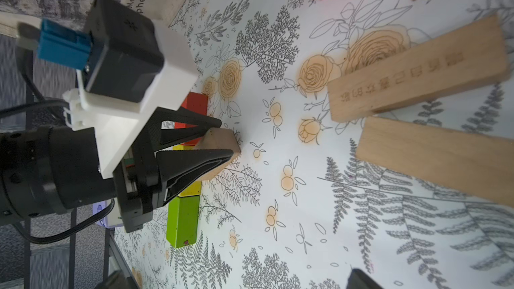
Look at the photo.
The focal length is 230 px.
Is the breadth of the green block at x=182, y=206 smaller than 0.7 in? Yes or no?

No.

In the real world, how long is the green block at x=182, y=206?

2.4 in.

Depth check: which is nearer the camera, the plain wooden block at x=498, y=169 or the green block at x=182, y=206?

The plain wooden block.

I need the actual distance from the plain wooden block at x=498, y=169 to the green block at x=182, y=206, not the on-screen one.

10.3 in.

